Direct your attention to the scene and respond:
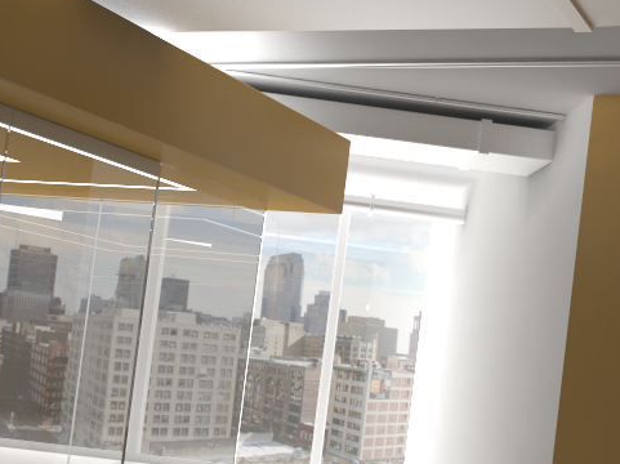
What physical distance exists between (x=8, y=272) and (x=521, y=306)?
593cm

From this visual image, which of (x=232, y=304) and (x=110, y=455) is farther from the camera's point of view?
(x=232, y=304)

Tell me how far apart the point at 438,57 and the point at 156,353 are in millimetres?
3356

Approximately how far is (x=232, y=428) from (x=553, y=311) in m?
3.12

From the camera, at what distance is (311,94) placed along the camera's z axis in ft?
37.6

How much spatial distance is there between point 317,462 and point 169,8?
11.3 m

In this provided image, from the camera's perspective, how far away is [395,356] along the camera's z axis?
17.9 metres

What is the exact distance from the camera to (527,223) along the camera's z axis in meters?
11.9

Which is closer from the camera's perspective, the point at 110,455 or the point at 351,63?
the point at 110,455

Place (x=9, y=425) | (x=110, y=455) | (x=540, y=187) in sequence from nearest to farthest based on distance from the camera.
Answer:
(x=9, y=425)
(x=110, y=455)
(x=540, y=187)

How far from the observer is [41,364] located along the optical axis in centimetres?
782

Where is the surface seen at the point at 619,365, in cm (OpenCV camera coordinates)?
(263, 114, 968)

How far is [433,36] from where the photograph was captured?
9013 mm

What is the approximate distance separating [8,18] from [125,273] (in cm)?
252

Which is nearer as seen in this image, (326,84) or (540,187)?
(326,84)

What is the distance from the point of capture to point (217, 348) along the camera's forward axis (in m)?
9.85

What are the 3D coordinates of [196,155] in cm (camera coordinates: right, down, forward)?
(-84, -56, 850)

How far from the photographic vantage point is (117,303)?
8566mm

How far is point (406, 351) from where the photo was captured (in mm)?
17900

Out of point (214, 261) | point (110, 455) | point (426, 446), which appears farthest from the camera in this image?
point (426, 446)

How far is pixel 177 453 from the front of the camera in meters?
9.37

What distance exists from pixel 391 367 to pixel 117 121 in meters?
10.9

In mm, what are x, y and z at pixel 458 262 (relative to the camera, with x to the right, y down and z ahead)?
(2020, 418, 15598)
